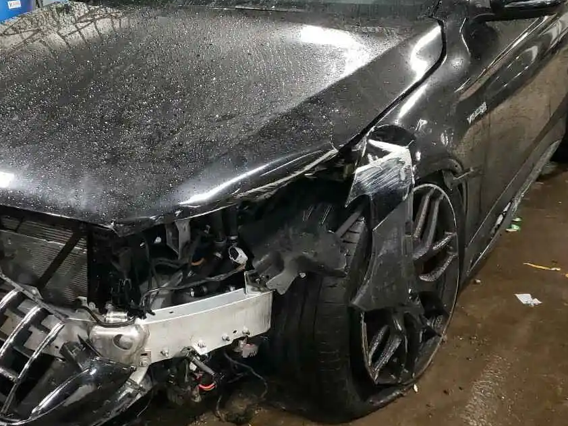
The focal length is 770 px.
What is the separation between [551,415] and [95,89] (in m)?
1.62

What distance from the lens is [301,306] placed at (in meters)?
1.94

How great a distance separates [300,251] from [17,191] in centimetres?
67

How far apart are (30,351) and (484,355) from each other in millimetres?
1630

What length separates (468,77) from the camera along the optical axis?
7.62 ft

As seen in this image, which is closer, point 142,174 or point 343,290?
point 142,174

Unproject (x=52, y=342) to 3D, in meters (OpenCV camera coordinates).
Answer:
(-0.49, 0.27, 1.61)

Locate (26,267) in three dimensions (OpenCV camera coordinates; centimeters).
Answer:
(-60, 13, 175)

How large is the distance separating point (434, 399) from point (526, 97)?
3.91 feet

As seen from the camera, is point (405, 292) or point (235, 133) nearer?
point (235, 133)

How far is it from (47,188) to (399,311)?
1052mm

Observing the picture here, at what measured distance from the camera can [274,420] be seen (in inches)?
89.5

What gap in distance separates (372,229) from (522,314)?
1284mm

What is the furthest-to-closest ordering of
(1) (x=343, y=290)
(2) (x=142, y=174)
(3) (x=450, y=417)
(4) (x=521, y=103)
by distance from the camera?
(4) (x=521, y=103)
(3) (x=450, y=417)
(1) (x=343, y=290)
(2) (x=142, y=174)

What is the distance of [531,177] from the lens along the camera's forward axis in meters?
3.35

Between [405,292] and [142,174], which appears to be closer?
[142,174]

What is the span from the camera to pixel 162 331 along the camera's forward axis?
1663mm

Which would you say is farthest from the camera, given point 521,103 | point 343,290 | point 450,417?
point 521,103

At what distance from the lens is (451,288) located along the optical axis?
2.49m

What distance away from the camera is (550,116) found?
348 centimetres

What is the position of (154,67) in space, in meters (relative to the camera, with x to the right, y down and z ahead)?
(-0.35, -0.40, 2.07)

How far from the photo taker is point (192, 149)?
1.68m

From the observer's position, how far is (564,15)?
3371mm
